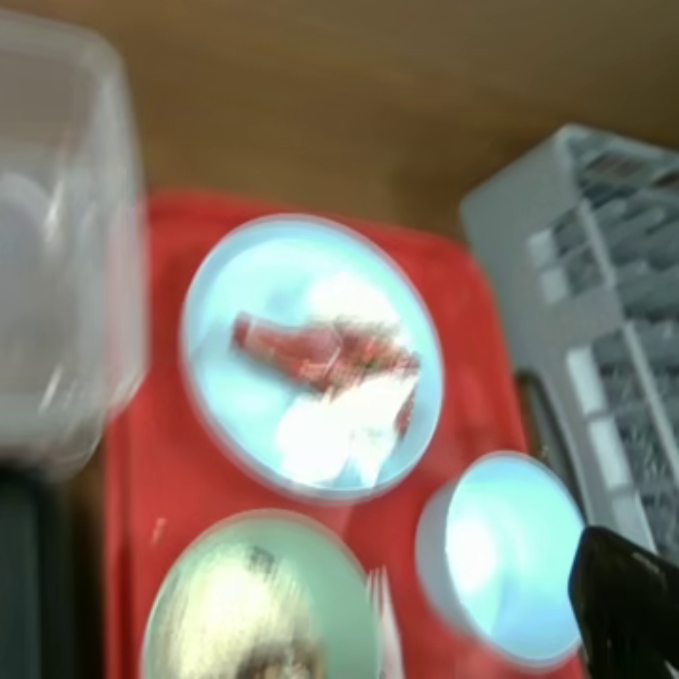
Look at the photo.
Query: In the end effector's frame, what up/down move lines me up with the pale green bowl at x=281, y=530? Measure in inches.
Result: You'd move 6.2 in down.
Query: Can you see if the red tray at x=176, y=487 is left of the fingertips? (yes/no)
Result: yes
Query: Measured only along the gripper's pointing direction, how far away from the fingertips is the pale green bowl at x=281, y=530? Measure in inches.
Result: Approx. 6.8 in.
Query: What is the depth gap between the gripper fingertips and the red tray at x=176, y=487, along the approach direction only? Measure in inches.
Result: 7.6 in or so.
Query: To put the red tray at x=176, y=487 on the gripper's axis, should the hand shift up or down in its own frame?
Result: You'd move down.
